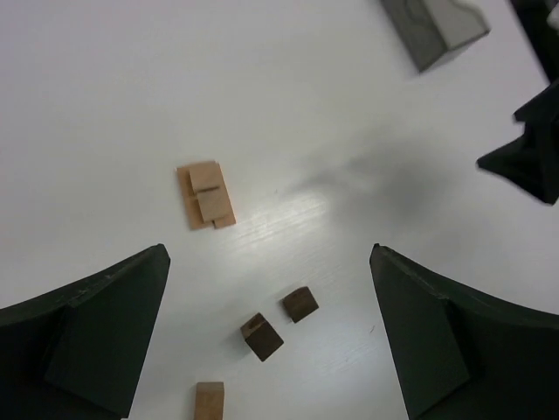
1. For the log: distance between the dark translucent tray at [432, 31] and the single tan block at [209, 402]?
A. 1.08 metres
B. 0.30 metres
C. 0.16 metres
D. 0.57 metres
D.
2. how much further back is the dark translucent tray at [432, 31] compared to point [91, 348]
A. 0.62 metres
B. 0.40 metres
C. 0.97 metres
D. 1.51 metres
B.
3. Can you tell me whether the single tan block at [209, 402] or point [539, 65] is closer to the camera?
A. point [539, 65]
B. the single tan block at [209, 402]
B.
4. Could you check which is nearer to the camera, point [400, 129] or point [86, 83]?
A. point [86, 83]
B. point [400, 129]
A.
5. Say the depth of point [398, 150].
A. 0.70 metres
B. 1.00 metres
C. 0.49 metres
C.
